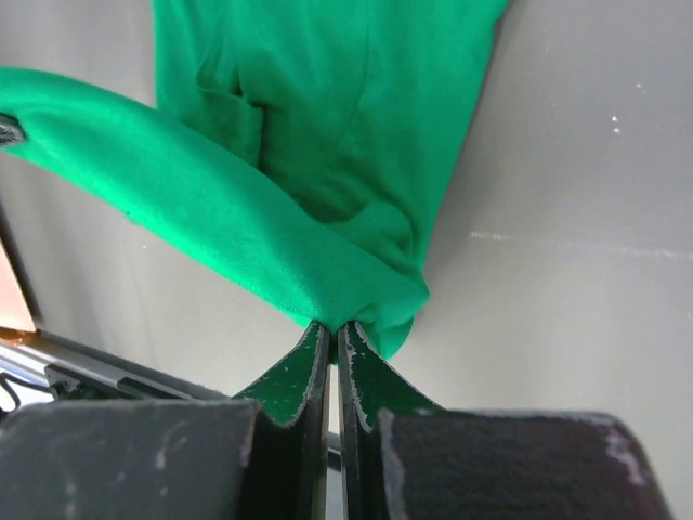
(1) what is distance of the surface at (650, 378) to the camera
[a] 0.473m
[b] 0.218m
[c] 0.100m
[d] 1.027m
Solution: [b] 0.218m
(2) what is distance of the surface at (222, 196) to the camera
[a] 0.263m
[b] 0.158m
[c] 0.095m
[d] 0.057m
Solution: [b] 0.158m
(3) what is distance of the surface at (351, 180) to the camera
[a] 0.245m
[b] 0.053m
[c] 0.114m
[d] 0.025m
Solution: [a] 0.245m
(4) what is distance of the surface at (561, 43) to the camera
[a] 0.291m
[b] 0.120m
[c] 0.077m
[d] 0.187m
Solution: [d] 0.187m
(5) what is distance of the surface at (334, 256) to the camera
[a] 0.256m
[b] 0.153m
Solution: [b] 0.153m
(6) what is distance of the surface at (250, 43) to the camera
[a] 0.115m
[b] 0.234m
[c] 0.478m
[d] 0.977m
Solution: [b] 0.234m
